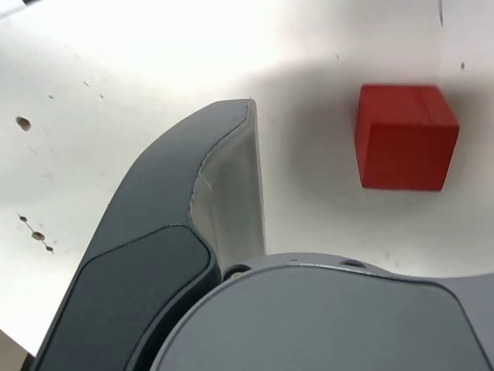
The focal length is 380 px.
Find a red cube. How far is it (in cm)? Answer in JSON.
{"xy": [407, 125], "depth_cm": 17.2}
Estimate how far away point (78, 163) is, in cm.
26.5
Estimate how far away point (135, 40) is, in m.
0.207
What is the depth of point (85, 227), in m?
0.304
